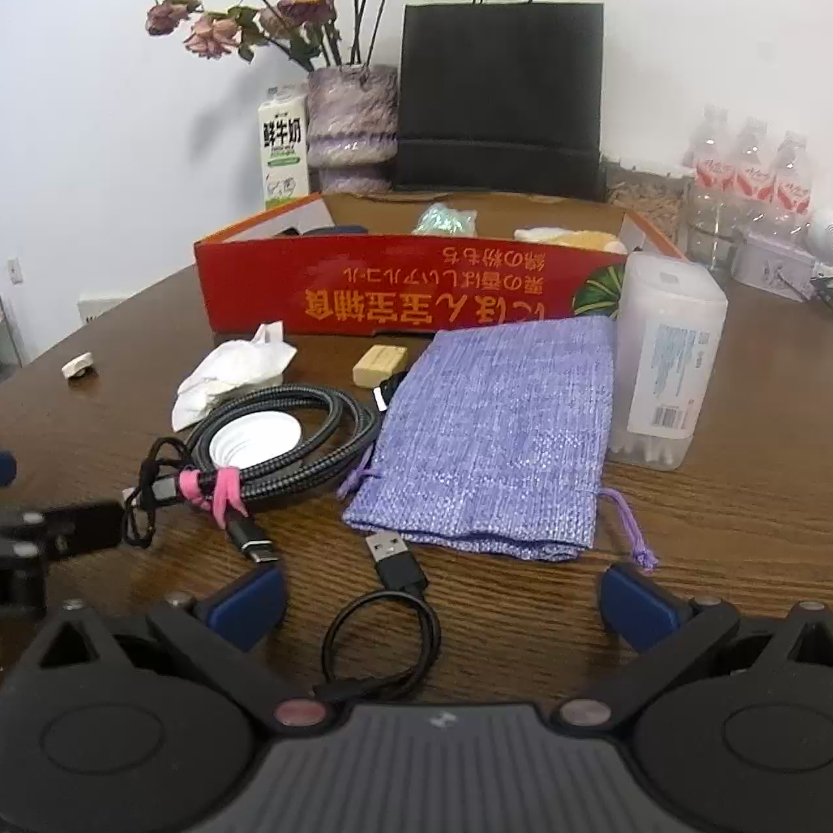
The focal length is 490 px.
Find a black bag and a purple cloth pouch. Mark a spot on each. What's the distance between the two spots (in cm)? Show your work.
Black bag: at (500, 85), depth ≈ 45.4 cm
Purple cloth pouch: at (493, 442), depth ≈ 18.6 cm
Offset in the image plane ≈ 44.0 cm
Depth offset = 45.4 - 18.6 = 26.8 cm
Distance = √(offset in the image plane² + depth offset²) = √(44.0² + 26.8²) = 51.5 cm
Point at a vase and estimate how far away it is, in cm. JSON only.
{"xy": [351, 103], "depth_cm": 49.5}
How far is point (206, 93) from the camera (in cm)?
61.8
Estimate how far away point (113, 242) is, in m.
0.86
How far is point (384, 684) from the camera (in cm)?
12.7
